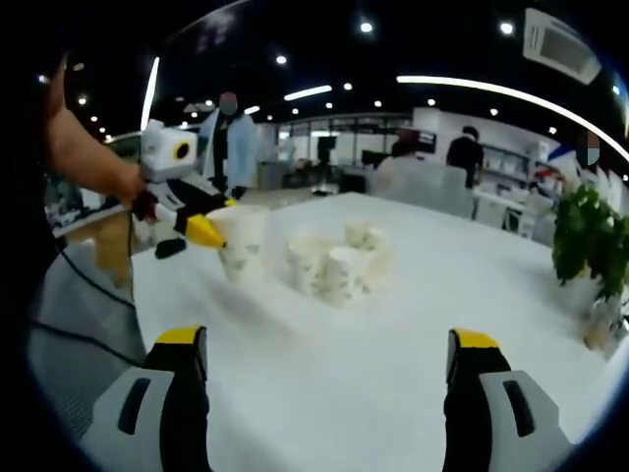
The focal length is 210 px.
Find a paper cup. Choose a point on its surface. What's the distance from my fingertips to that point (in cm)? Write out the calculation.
Where the fingertips would meet: pixel (341, 324), depth ~ 12.8 cm
Paper cup: pixel (305, 251), depth ~ 32.9 cm
Forward = object depth - fingertip depth = 32.9 - 12.8 = 20.1 cm
Right of the fingertips ~ -4.1 cm
Down from the fingertips ~ -3.7 cm
Straight-line distance = sqrt(forward**2 + right**2 + down**2) = sqrt(20.1**2 + (-4.1)**2 + (-3.7)**2) = 20.8 cm
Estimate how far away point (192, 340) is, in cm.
7.9
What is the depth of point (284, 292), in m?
0.356
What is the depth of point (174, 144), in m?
0.189
